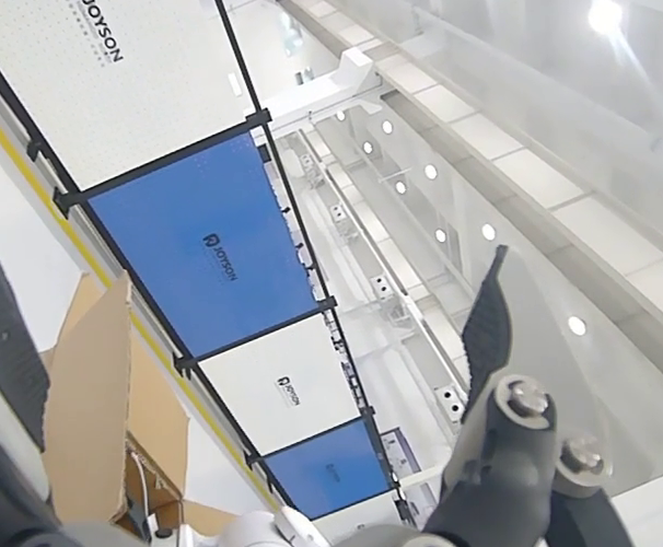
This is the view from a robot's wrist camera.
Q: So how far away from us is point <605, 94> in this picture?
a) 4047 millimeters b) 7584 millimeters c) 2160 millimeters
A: b)
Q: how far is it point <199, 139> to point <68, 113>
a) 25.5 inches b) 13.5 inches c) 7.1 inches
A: a)
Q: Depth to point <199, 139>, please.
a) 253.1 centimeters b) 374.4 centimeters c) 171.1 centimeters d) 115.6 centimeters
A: a)
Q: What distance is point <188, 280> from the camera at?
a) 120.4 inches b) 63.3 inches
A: a)
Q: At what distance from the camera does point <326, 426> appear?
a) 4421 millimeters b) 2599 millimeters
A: a)
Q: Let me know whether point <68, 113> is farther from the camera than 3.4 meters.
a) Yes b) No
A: b)
